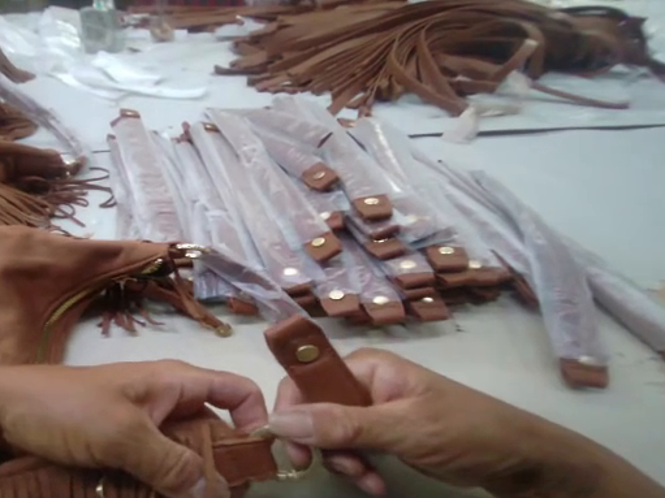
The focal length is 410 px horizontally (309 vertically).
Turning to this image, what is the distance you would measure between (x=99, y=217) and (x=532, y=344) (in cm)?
40.1

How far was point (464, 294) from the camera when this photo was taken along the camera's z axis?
14.73 inches

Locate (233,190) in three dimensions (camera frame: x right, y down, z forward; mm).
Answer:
(-90, -73, 384)

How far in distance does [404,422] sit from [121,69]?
910mm

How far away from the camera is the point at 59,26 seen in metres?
0.969

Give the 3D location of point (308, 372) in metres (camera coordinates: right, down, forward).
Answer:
(-0.009, 0.070, 0.177)

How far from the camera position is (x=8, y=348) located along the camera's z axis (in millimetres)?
203

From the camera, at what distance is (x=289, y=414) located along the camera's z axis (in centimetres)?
16.8

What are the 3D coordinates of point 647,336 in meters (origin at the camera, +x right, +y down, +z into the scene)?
(0.215, 0.088, 0.376)

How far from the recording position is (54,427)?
12.2cm

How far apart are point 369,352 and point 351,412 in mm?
40

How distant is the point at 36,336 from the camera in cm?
22.0

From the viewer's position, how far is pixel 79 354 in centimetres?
24.6

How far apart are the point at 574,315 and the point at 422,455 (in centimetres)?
22.5

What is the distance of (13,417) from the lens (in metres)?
0.123

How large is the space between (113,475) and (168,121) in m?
0.628

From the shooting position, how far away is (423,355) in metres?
0.318

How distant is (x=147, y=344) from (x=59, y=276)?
0.090m
